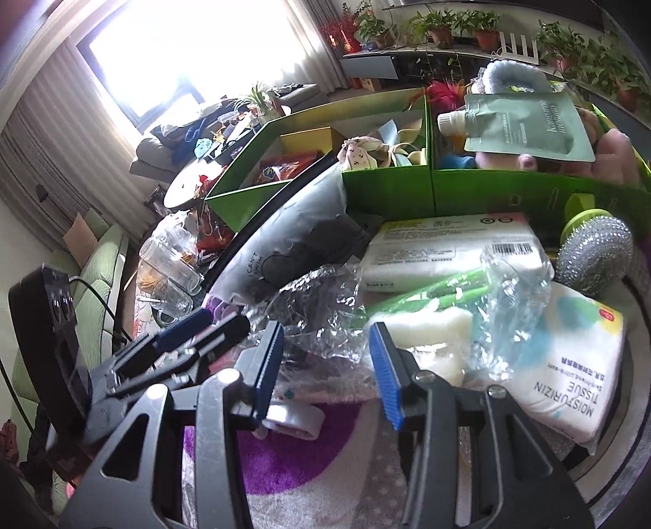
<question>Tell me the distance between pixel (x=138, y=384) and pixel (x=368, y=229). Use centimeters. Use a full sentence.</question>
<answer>The 3D distance between pixel (x=138, y=384) and pixel (x=368, y=229) comes to 20.7 cm.</answer>
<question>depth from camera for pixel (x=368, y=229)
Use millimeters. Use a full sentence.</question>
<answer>The depth of pixel (x=368, y=229) is 215 mm.</answer>
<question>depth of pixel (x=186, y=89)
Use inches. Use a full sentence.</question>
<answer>Measured from the camera, pixel (x=186, y=89) is 64.0 in away.</answer>
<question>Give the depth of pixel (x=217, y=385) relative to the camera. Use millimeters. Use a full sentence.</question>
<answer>From where the picture was taken, pixel (x=217, y=385) is about 68 mm away.</answer>
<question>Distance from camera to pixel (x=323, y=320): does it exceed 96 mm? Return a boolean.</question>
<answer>True</answer>
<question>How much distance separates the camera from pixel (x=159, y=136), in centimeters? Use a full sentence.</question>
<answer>Pixel (x=159, y=136) has a depth from the camera of 120.1 cm.</answer>
